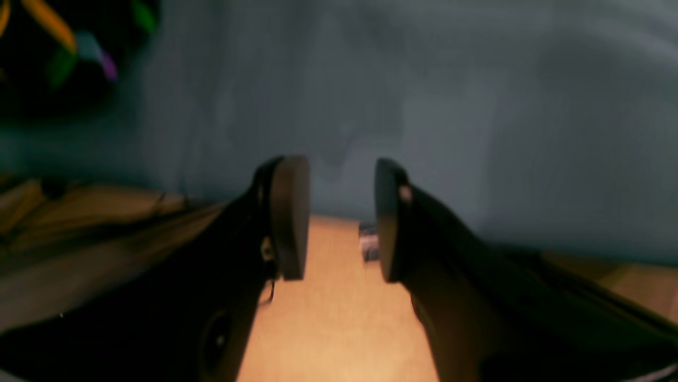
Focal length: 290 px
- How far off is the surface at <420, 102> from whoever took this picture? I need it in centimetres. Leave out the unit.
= 19.7
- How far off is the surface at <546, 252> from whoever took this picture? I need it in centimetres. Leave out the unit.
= 20.9
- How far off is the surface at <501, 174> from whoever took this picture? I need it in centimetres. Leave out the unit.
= 20.3
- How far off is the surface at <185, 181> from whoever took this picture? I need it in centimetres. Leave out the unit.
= 19.2
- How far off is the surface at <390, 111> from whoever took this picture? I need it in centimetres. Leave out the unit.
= 19.7
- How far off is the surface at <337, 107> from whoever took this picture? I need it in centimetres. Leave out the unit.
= 19.5
